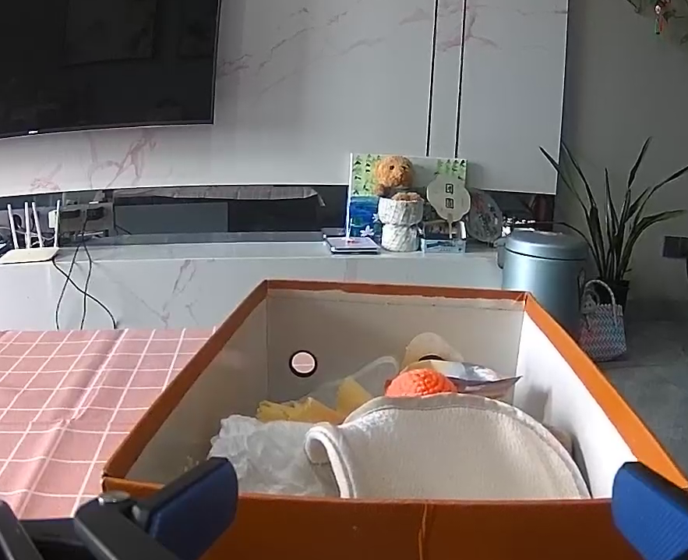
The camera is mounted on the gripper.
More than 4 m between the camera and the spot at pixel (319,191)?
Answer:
No.
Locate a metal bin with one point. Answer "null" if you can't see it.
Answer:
(545,269)
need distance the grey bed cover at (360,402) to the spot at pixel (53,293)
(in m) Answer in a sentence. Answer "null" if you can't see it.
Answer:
null
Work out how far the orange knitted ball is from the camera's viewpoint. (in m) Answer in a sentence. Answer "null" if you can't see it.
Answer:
The camera depth at the orange knitted ball is 0.32 m.
